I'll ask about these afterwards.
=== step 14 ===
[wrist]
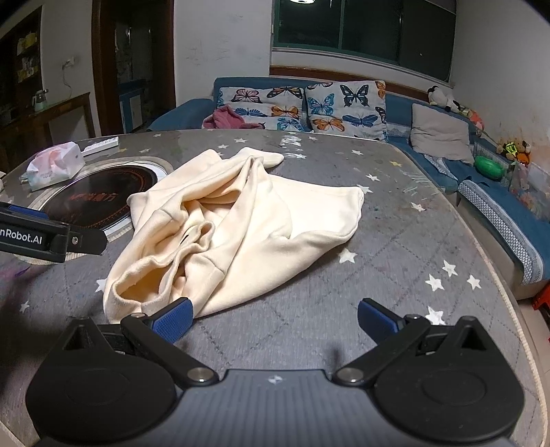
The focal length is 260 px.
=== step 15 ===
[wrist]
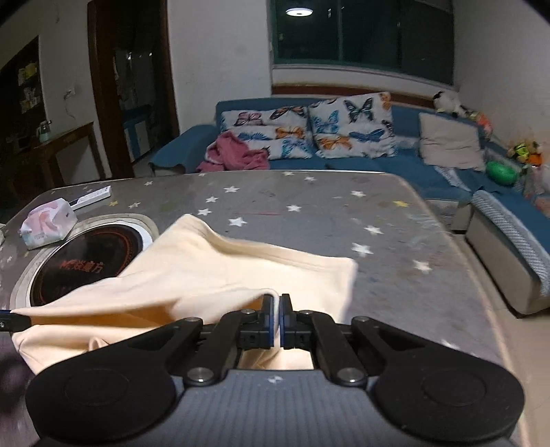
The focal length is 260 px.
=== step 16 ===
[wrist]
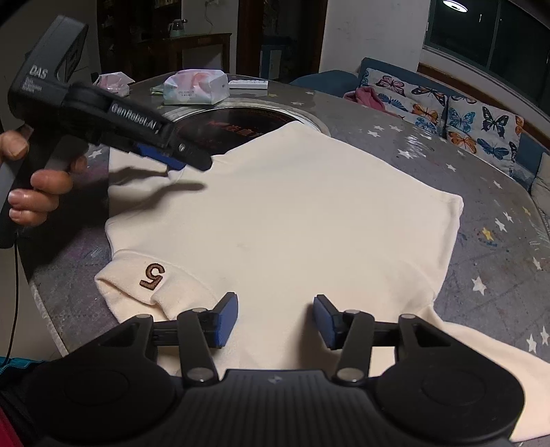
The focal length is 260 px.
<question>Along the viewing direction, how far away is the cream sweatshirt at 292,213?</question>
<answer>24 cm</answer>
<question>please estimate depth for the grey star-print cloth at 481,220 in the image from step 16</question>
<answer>27 cm</answer>
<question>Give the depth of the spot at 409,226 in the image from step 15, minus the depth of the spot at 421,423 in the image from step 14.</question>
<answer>34 cm</answer>
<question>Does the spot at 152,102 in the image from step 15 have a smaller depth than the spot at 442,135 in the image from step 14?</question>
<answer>No</answer>
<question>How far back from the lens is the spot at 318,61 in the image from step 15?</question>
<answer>210 cm</answer>
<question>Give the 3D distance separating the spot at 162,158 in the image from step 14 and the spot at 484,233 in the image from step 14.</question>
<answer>154 cm</answer>
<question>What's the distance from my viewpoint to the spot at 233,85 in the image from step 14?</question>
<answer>163 cm</answer>
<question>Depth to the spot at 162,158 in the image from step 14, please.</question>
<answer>45 cm</answer>
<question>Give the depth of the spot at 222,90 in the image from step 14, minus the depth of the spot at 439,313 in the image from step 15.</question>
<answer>138 cm</answer>
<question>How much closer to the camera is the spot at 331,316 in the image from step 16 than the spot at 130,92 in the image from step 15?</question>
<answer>279 cm</answer>
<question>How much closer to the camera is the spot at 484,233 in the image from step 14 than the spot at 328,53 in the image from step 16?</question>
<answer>56 cm</answer>
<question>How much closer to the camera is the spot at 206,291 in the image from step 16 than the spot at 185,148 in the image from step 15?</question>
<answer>111 cm</answer>
